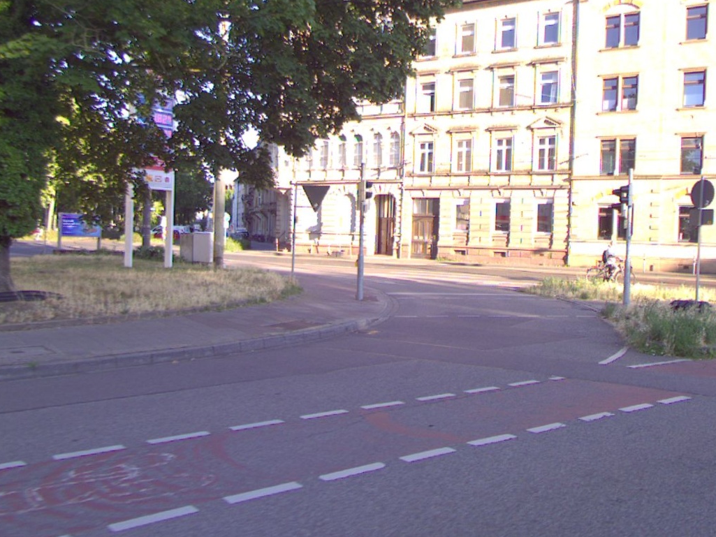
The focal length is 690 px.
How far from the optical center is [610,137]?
3865cm

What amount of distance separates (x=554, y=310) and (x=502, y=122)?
1073 inches

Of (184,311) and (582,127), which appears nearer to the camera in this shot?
(184,311)

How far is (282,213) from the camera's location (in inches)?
2046

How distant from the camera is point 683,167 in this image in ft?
120

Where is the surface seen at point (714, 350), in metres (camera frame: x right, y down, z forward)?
(5.39, 1.18, 10.50)

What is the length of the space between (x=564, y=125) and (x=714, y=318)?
98.7 feet

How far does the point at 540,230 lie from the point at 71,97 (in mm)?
30922

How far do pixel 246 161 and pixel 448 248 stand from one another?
28363mm

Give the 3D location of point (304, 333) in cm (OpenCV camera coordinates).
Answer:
(-89, 104, 1163)

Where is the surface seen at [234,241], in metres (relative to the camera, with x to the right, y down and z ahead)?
(-10.00, -2.10, 56.01)

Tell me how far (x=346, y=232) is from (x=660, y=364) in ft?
128

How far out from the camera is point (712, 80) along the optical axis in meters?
35.7

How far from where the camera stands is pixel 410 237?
1783 inches

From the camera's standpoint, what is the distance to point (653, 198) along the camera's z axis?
3732 centimetres

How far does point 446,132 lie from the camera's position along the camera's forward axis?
43708 millimetres

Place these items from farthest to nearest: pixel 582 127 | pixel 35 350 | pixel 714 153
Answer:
pixel 582 127 > pixel 714 153 > pixel 35 350

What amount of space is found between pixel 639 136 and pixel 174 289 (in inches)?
1202

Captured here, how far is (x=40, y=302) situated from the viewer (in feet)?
37.7

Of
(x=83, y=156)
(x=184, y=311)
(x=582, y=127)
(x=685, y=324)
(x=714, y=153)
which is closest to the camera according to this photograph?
(x=685, y=324)

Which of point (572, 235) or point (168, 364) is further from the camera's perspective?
point (572, 235)

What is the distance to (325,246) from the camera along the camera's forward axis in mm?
48667

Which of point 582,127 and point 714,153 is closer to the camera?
point 714,153
